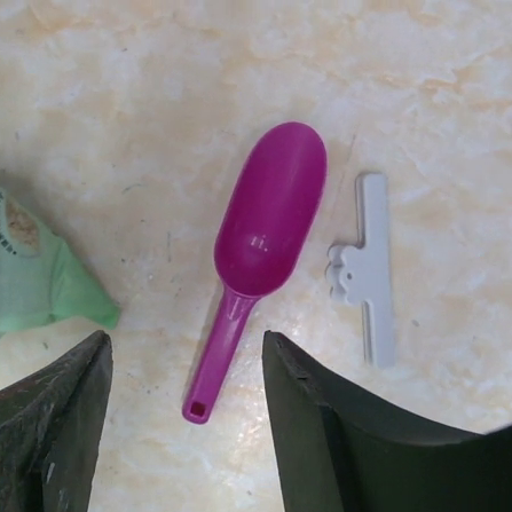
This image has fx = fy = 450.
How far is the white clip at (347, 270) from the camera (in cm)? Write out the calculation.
True size ≈ 4.7 cm
Edge pixels: (325, 272), (389, 269)
Apparent size = √((389 - 325)² + (272 - 269)²) = 64 px
Depth = focal length · true size / apparent size = 450 · 4.7 / 64 = 33.0 cm
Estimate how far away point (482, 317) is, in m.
0.346
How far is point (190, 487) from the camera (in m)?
0.371
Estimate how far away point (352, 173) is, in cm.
34.6
